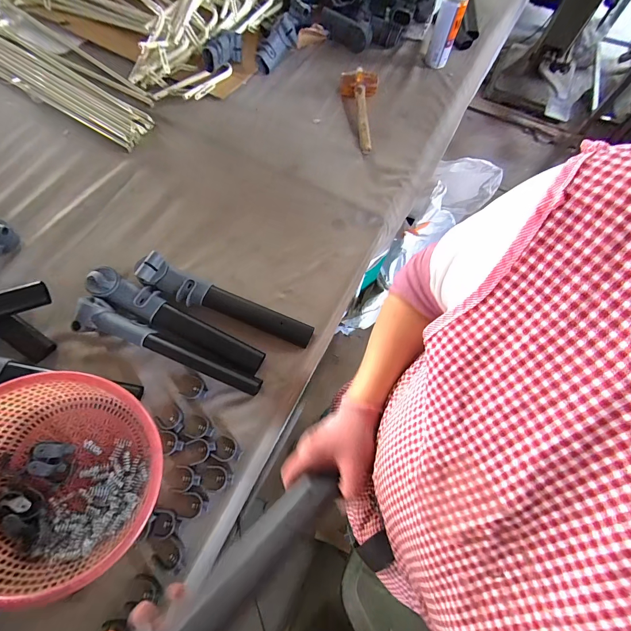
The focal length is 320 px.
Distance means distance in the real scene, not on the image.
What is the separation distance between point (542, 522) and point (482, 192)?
43.01 inches

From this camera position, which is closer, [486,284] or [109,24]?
[486,284]

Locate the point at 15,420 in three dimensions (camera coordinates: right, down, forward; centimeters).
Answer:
(-49.2, 17.2, 52.4)

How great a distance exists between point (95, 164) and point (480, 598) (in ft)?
3.524

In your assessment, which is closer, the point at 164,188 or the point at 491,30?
the point at 164,188

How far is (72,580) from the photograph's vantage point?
437 millimetres

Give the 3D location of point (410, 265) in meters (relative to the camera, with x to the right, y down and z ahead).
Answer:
(0.123, -0.064, 0.414)

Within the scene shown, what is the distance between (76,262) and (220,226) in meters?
0.322

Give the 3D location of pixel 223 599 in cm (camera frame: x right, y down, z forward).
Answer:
(-8.3, 25.6, 28.8)

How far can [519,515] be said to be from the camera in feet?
0.603

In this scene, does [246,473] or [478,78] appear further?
[478,78]

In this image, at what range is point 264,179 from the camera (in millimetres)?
794

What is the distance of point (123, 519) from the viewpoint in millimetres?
517

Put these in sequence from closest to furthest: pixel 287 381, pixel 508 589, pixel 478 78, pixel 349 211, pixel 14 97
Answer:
pixel 508 589 < pixel 287 381 < pixel 349 211 < pixel 14 97 < pixel 478 78

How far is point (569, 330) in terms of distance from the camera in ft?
0.575

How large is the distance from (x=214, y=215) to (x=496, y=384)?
73.2cm

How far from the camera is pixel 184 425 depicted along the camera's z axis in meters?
0.585

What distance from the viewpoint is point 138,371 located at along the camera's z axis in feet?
2.108

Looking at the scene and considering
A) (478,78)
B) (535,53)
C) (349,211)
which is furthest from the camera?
(535,53)

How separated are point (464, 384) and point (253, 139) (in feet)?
2.712

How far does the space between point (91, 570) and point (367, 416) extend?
1.448 feet

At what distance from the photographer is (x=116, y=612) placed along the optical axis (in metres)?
0.490

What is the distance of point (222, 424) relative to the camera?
59.1cm
